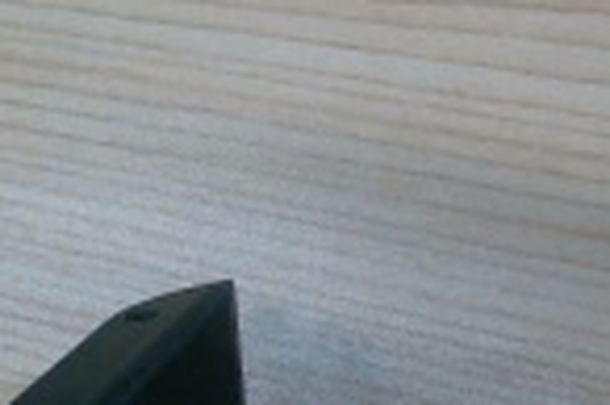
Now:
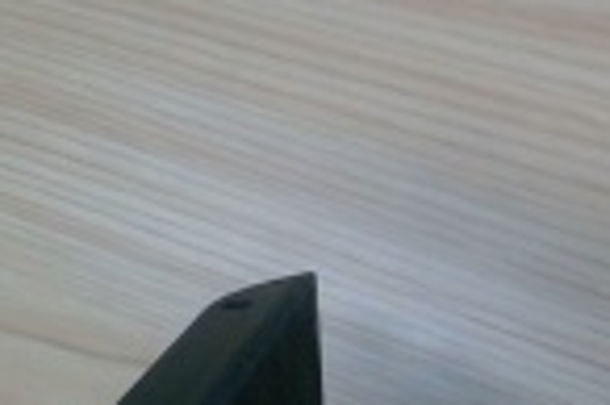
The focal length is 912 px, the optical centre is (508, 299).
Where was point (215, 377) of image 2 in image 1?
on the gripper
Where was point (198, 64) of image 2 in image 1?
out of view
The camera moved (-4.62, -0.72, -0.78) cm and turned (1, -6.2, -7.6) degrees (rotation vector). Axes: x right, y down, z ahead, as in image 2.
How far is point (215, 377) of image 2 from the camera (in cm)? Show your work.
In image 1: it moves with the camera, so can't triangulate
Depth by eye ≈ 7.4 cm
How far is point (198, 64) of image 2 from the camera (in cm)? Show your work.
In image 1: out of view, so can't triangulate
Depth by eye ≈ 15.1 cm
